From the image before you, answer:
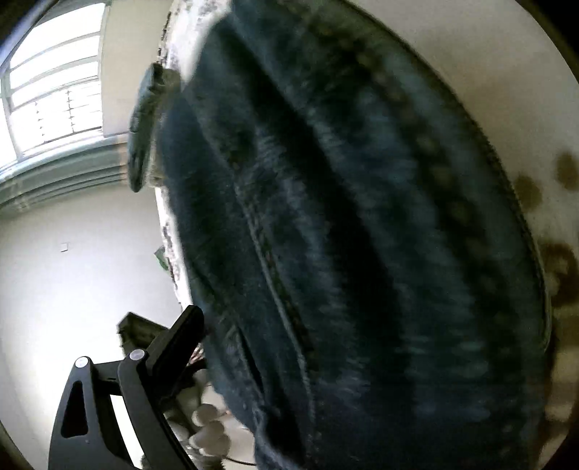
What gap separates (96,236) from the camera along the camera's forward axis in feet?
5.244

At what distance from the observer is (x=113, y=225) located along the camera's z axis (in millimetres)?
1741

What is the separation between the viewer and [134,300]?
1.614m

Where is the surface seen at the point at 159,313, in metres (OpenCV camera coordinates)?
(-1.146, 0.597, 1.689)

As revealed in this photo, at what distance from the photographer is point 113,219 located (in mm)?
1758

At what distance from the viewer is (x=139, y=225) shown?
1.900 meters

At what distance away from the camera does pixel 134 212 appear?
1912 mm

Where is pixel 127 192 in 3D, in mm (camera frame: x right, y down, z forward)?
(-1705, -572, 1873)

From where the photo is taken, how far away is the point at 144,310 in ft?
5.345

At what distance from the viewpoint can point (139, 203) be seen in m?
1.973

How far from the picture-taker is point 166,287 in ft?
5.947

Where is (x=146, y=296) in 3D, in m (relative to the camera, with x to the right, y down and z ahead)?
(-1.271, 0.453, 1.689)
